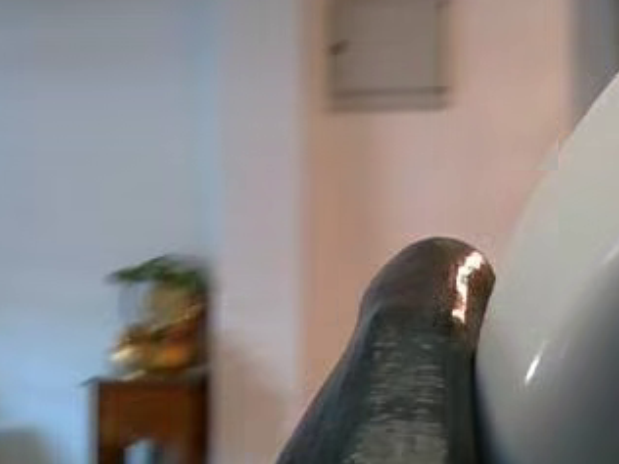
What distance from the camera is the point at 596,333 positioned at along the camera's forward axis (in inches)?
2.13

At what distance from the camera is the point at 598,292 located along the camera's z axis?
54mm

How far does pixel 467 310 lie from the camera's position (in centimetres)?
7.2

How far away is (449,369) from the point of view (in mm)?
65
